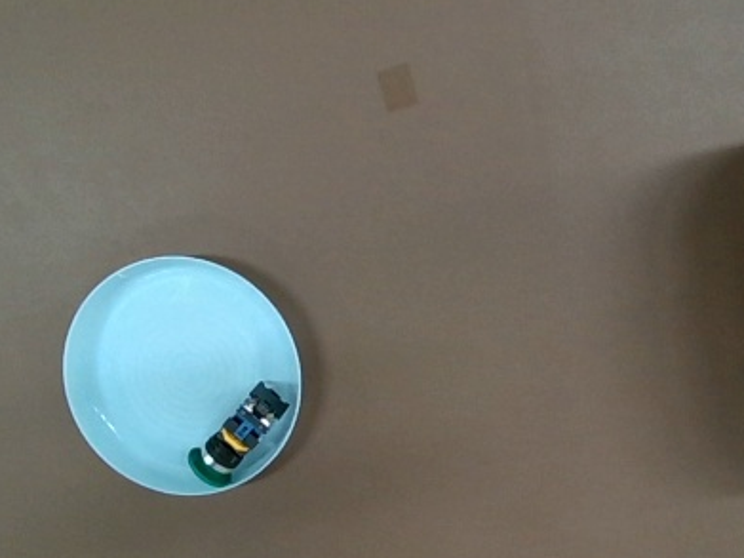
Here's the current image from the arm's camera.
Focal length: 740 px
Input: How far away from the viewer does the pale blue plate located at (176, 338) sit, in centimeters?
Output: 56.7 centimeters
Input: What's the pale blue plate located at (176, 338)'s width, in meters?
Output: 0.185 meters
